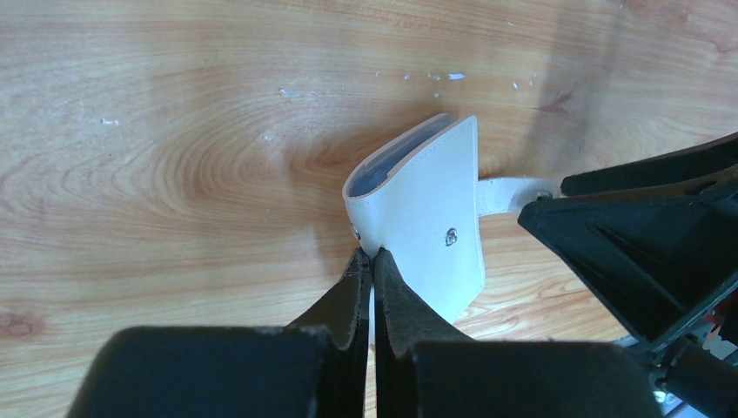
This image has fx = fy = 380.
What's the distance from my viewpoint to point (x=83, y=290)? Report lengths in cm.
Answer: 13.5 cm
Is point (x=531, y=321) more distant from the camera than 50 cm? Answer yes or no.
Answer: No
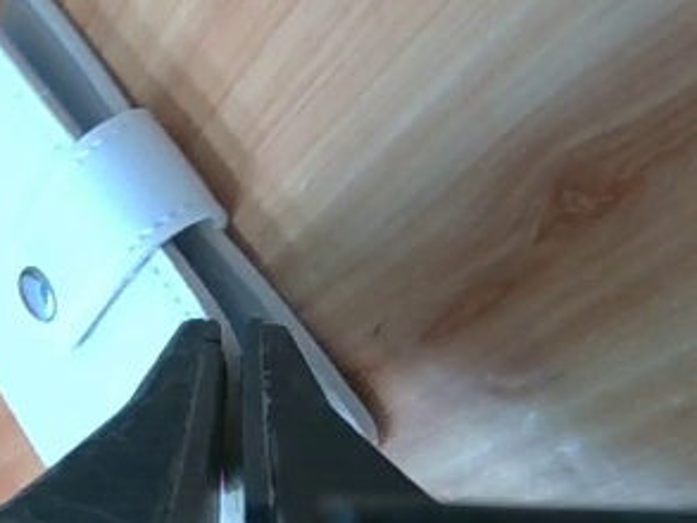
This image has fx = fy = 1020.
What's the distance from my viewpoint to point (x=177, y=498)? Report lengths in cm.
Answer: 8.2 cm
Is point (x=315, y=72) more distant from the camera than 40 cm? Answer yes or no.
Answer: No
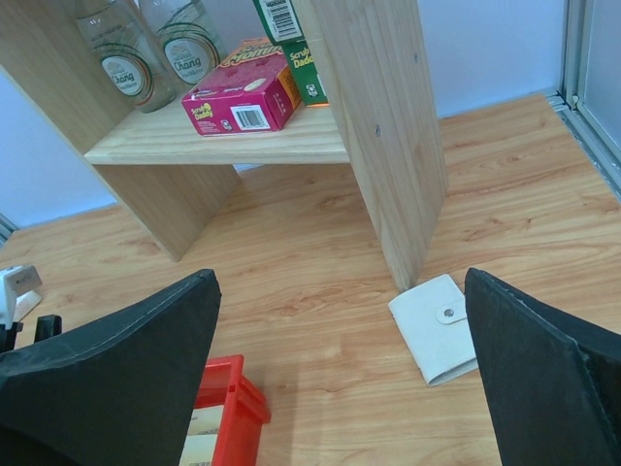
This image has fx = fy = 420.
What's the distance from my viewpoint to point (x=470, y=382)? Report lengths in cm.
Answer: 38.6 cm
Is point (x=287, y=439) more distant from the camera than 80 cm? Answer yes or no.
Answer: No
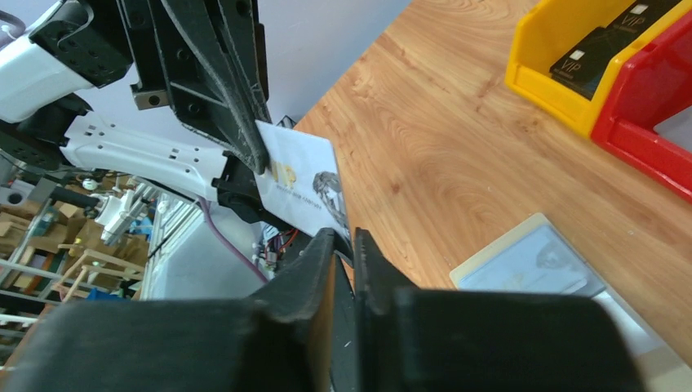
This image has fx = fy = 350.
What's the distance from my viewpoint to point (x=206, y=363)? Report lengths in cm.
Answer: 3.1 cm
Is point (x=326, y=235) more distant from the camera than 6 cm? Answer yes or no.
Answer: Yes
